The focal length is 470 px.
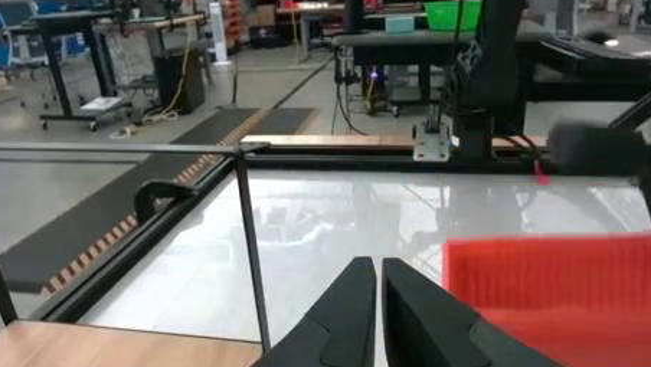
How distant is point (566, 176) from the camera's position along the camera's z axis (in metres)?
0.621

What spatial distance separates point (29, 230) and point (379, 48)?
2009mm

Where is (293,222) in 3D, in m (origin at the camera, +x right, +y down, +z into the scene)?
(-0.038, 0.047, 0.558)

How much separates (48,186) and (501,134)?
2.813 meters

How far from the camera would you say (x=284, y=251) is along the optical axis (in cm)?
49.7

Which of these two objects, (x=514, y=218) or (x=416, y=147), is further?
(x=416, y=147)

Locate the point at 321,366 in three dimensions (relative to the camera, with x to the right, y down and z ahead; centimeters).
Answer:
(0.0, 2.3, 5.8)

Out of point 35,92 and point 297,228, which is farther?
point 35,92

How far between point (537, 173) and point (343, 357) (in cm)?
64.1

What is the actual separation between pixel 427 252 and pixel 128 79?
12.844ft

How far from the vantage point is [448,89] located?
642mm

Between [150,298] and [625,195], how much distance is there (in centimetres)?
55.8

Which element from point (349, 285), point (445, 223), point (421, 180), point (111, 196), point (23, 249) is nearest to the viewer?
point (349, 285)

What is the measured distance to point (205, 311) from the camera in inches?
16.31

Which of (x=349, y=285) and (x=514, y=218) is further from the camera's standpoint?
(x=514, y=218)

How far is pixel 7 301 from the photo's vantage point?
353mm

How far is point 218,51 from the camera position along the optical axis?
430.0cm

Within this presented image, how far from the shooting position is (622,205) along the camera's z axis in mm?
541

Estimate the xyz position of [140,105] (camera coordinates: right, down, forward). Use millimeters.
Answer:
(-1514, -636, 3863)

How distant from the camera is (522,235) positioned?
49.8 cm

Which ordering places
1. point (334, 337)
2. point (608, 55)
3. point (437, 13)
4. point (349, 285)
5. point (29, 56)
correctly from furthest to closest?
point (29, 56) → point (437, 13) → point (608, 55) → point (349, 285) → point (334, 337)

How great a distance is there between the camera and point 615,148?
0.870ft

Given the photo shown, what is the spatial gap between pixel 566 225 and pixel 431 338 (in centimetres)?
51.1
